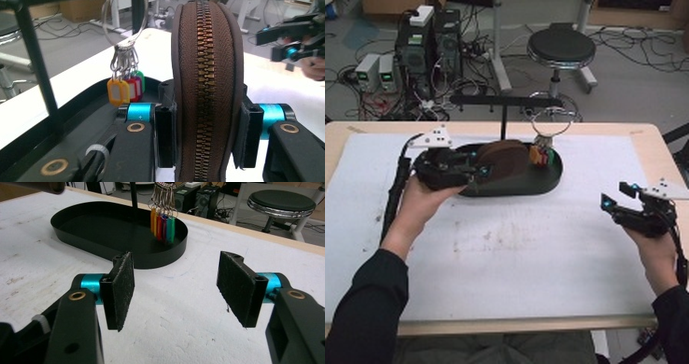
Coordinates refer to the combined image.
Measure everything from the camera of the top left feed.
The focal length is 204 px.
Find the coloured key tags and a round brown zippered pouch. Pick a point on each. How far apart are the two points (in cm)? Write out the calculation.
Coloured key tags: at (124, 89), depth ≈ 29.8 cm
Round brown zippered pouch: at (206, 75), depth ≈ 8.0 cm
Difference across the image ≈ 9.5 cm
Depth difference = 29.8 − 8.0 = 21.8 cm
Distance = √(difference across the image² + depth difference²) = √(9.5² + 21.8²) = 23.8 cm
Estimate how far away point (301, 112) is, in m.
0.38
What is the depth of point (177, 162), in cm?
9.2
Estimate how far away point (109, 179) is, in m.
0.05
